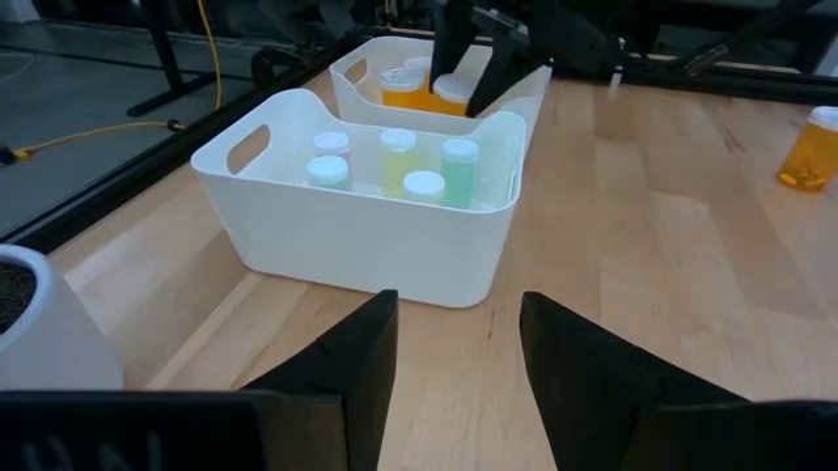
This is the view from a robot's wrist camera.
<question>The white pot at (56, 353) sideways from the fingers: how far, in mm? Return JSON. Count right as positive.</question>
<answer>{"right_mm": -161}</answer>
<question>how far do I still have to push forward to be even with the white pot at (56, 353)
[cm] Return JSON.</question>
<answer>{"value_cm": 4.9}</answer>
